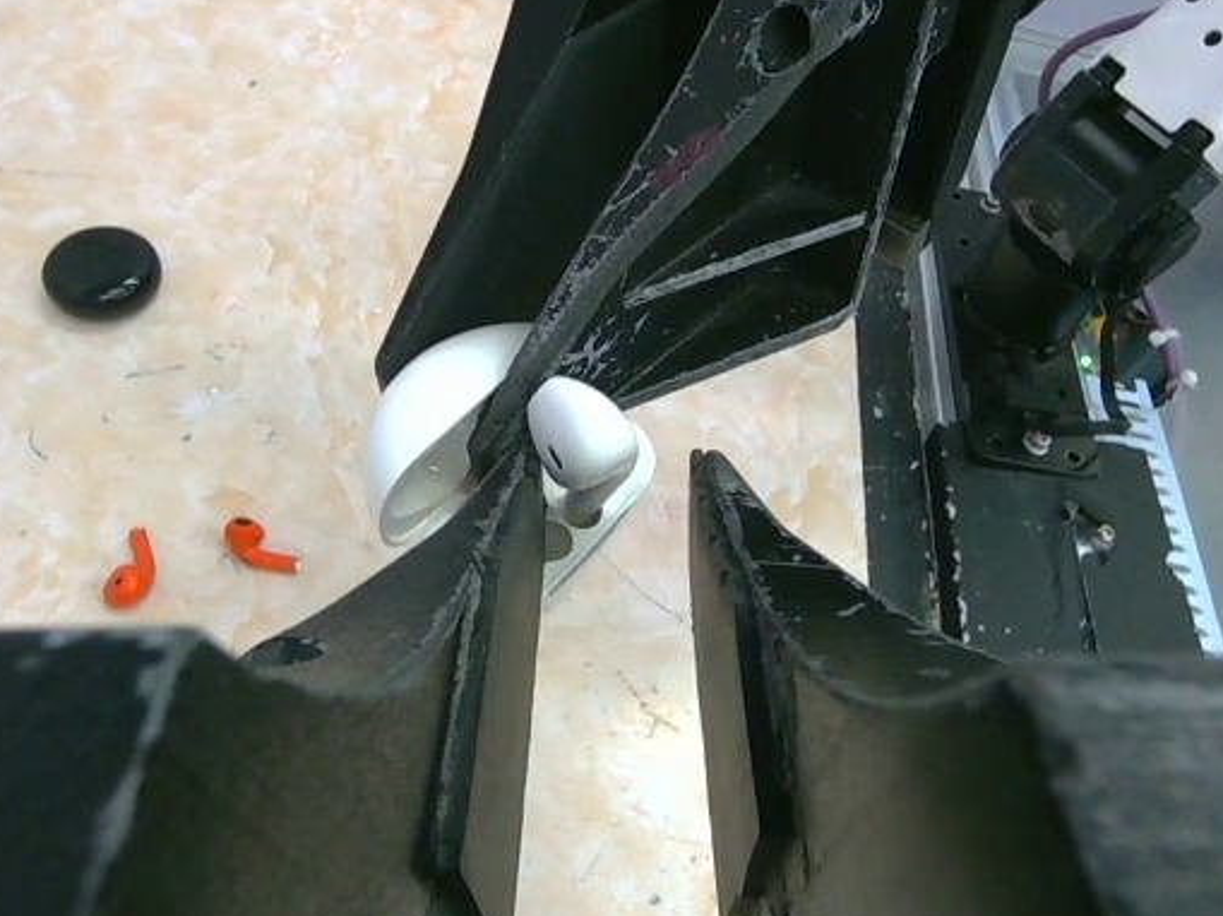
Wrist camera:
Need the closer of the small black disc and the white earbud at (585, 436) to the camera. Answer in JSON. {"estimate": "white earbud"}
